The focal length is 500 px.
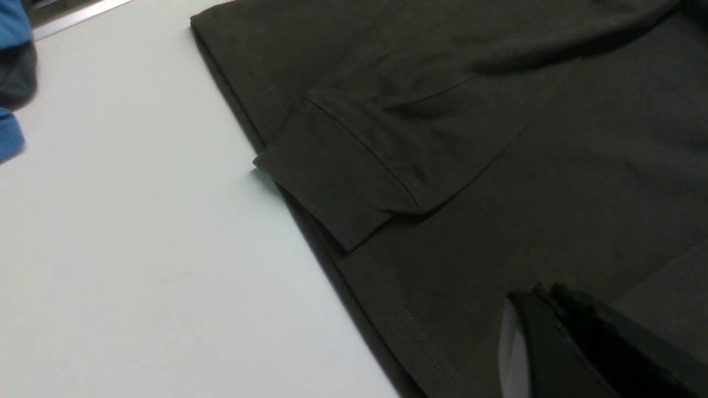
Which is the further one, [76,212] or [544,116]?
[544,116]

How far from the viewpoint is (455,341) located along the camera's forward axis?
0.922 ft

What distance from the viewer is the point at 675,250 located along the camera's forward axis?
31.4 centimetres

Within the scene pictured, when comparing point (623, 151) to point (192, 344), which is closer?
point (192, 344)

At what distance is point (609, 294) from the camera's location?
11.79 inches

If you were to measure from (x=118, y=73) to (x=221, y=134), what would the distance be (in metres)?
0.079

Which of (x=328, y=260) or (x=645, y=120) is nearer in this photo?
(x=328, y=260)

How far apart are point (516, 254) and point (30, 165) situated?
0.294m

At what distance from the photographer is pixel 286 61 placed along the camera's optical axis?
0.332 m

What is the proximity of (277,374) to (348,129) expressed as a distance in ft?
0.499

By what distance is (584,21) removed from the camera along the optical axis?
371mm

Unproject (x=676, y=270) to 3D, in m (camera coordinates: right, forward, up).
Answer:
(0.197, 0.309, -0.040)

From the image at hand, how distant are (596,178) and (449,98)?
0.356ft

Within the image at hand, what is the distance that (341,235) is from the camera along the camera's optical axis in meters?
0.294

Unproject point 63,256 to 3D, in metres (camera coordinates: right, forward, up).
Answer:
(-0.163, 0.279, -0.029)

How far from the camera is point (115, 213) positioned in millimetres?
290

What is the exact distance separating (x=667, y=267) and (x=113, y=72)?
14.49 inches

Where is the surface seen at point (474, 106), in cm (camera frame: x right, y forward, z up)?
(7.9, 33.4, 6.6)

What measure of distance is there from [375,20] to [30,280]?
0.880 ft

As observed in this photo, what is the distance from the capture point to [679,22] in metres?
0.380

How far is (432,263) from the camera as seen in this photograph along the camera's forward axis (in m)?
0.296
